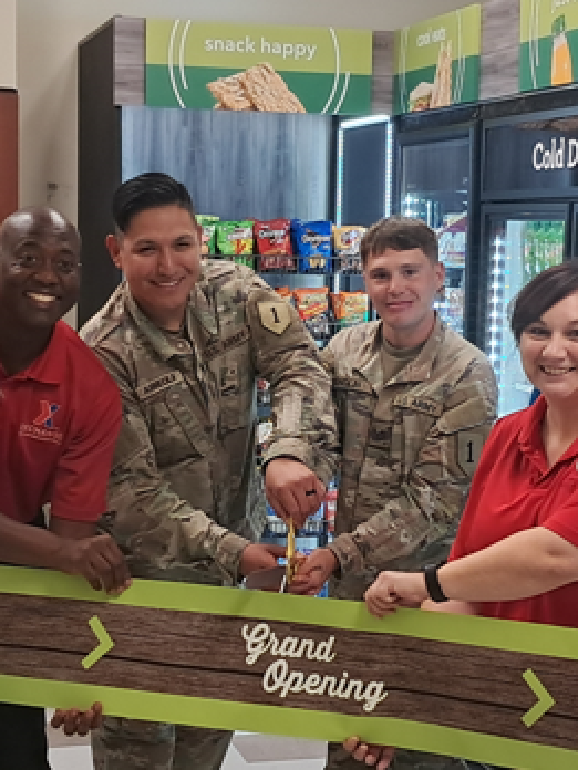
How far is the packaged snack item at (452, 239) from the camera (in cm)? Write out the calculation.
Edge pixels: (452, 213), (452, 268)
True size ≈ 20.0 cm
Apparent size = 268 - 213 = 55 px
Focal length ≈ 1340 px
Depth = focal length · true size / apparent size = 1340 · 20.0 / 55 = 487.3 cm
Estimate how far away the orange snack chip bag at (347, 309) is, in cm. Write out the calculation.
Edge pixels: (331, 308), (369, 308)
True size ≈ 15.8 cm
Apparent size = 369 - 331 = 38 px
Depth = focal length · true size / apparent size = 1340 · 15.8 / 38 = 557.2 cm
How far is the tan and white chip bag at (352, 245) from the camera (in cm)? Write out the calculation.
Edge pixels: (349, 225), (349, 270)
True size ≈ 18.8 cm
Apparent size = 270 - 225 = 45 px
Depth = focal length · true size / apparent size = 1340 · 18.8 / 45 = 559.8 cm
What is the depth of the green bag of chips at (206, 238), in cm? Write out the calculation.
Edge pixels: (208, 214), (203, 255)
True size ≈ 17.1 cm
Apparent size = √((208 - 203)² + (255 - 214)²) = 41 px
Depth = focal length · true size / apparent size = 1340 · 17.1 / 41 = 558.9 cm
